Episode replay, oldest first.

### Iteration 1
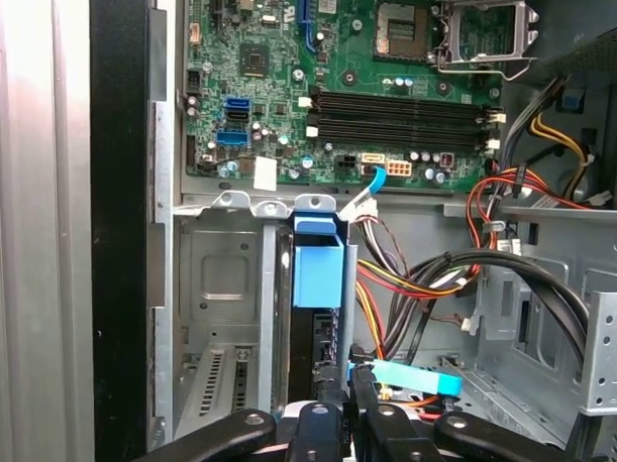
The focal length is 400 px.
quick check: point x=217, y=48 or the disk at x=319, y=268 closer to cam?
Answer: disk at x=319, y=268
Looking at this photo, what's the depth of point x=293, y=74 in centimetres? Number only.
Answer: 31

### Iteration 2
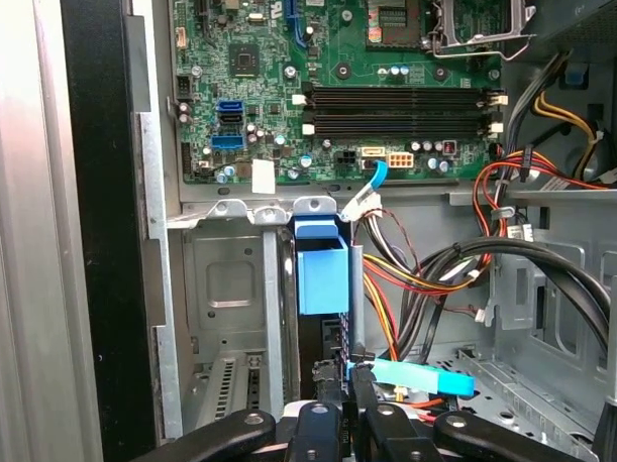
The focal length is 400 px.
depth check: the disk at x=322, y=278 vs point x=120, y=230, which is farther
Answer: disk at x=322, y=278
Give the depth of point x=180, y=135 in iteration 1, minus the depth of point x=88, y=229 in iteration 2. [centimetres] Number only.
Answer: 16

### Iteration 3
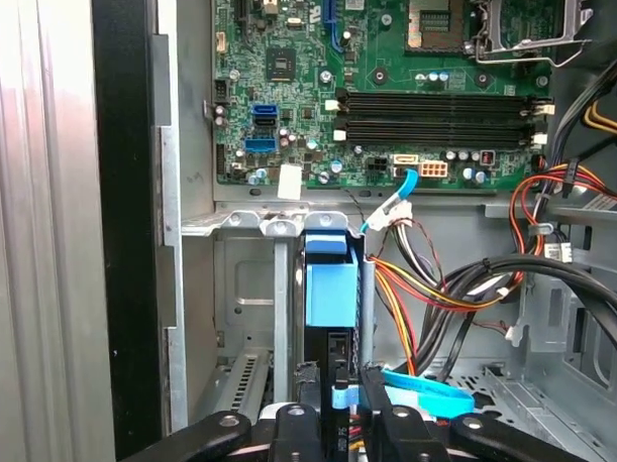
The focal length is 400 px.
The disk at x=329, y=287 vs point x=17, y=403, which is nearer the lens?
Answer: disk at x=329, y=287
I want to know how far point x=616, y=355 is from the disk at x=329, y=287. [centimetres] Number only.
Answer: 19
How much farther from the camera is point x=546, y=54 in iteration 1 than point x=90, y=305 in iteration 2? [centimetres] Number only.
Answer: 15
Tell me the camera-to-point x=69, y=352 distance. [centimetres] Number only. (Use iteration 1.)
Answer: 32
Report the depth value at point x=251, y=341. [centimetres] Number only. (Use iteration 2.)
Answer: 33
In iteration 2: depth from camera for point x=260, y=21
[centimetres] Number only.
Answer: 29
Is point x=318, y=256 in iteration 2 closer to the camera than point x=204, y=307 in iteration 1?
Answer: Yes
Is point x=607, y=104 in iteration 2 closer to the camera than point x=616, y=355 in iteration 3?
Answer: No
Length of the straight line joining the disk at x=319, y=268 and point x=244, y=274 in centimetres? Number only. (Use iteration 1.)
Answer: 17
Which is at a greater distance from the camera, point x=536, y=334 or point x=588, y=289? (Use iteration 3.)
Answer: point x=536, y=334
